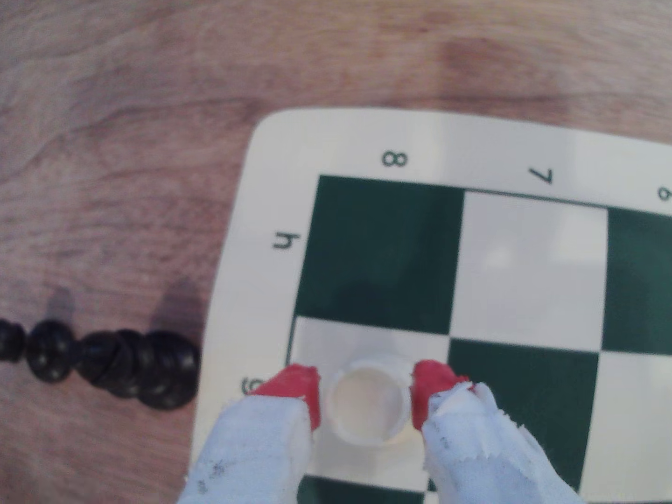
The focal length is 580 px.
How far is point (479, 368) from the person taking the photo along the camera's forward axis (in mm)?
127

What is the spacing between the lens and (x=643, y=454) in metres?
0.11

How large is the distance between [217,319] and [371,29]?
9.3 cm

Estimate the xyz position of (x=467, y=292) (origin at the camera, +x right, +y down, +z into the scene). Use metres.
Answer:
(0.031, 0.010, 0.132)

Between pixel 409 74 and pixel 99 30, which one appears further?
pixel 99 30

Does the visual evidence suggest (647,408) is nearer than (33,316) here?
Yes

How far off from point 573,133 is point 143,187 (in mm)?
120

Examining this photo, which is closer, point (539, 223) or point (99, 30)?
point (539, 223)

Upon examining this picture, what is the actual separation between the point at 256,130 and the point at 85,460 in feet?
0.35

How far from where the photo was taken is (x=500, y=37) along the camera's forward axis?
0.15 m

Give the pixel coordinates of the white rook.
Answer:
(367, 402)

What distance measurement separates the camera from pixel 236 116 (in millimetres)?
158

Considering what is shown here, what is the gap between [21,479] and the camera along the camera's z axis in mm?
140

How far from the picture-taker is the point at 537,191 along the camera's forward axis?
13.6 cm

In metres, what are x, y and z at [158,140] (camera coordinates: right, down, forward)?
(-0.053, -0.033, 0.161)

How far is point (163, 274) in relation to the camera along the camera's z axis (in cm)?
14.8

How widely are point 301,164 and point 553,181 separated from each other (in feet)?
0.21

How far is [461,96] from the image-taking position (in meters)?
0.15
